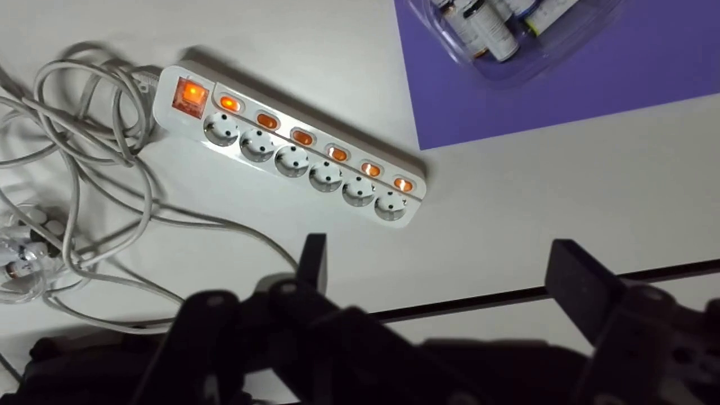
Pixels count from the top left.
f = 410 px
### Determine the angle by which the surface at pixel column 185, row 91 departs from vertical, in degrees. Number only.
84

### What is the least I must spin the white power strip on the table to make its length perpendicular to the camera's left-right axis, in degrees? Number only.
70

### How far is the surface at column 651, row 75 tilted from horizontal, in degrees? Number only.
1

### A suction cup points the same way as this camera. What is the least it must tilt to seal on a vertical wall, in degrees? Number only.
63

